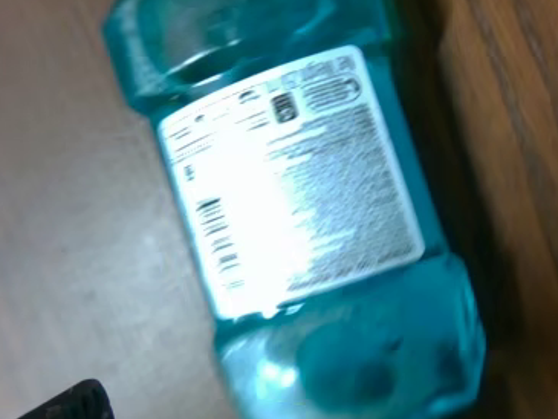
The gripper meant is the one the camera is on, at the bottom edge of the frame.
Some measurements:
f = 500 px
<question>Is the pointing axis of your fingers within 2 cm of the barcode located at [217, 234]?</question>
<answer>Nope.</answer>
<question>If the gripper moves 9 cm in the direction it points, is it still short of the barcode located at [217, 234], or not?</question>
<answer>Nope.</answer>
<question>Before approaching the bottle located at [251, 40], how far must I move horizontally and vertically to be lined up? A rough figure will do. Answer in a sentence.</question>
<answer>Correction is 2 cm to the left and 6 cm up.</answer>
<question>Compute the distance along the gripper's forward axis from the finger tips to the bottle located at [251, 40]. A rough figure will do. Tell me briefly.</question>
<answer>Around 6 cm forward.</answer>
